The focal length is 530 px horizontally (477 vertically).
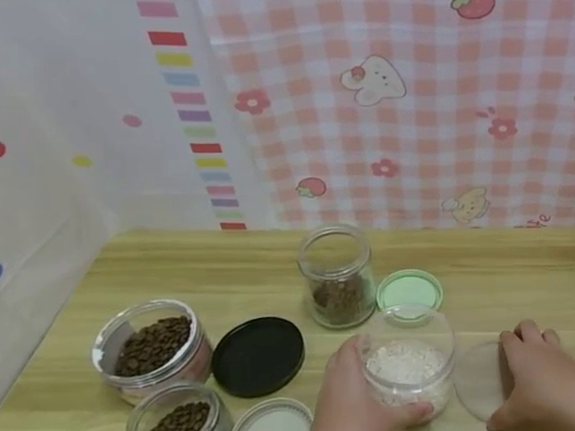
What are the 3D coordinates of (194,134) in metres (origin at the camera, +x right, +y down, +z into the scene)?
(-0.106, -0.108, 0.683)

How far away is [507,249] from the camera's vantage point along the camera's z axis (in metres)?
0.689

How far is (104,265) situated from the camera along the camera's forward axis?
0.812 metres

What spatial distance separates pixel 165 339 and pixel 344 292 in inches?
7.73

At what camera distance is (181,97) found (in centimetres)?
64.3

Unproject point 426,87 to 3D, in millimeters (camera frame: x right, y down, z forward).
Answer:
(146, -154, 557)

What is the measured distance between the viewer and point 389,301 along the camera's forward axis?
0.647 meters

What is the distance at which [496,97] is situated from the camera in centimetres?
55.2

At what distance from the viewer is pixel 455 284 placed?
0.651m

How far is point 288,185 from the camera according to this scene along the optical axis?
727 millimetres

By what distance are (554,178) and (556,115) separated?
114 millimetres

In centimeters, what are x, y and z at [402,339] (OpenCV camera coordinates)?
(13.0, 15.8, 62.2)

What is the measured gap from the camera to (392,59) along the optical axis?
1.772ft

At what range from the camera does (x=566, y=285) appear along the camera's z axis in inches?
24.77

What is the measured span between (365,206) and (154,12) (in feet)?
1.170

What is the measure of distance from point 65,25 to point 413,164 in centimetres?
39.5
